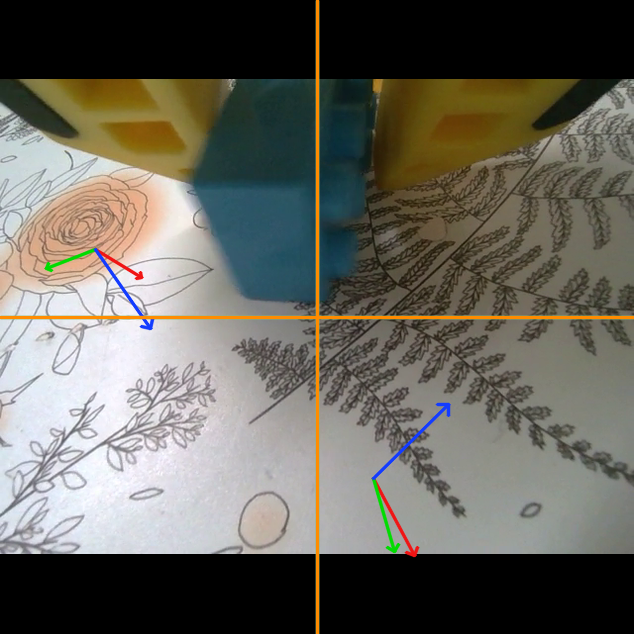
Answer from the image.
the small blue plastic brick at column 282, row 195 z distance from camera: 5.9 centimetres
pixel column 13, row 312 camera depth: 9.3 centimetres
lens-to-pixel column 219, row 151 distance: 6.3 centimetres
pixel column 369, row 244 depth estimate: 8.8 centimetres
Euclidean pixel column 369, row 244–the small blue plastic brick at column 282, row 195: 3.4 centimetres
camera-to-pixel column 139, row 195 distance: 10.9 centimetres
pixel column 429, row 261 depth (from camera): 8.3 centimetres
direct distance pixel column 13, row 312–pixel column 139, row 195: 4.4 centimetres
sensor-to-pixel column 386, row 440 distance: 6.5 centimetres
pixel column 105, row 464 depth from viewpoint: 7.0 centimetres
